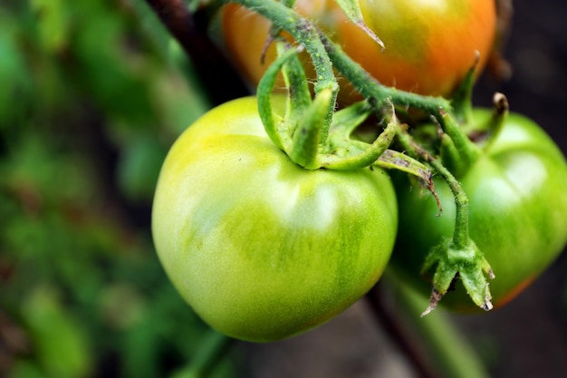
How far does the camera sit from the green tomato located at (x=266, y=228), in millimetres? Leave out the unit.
263
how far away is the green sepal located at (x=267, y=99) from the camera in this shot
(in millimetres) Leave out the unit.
259
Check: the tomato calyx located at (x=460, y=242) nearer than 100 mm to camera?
no
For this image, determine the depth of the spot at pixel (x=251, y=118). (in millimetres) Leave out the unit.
283
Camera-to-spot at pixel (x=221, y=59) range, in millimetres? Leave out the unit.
339
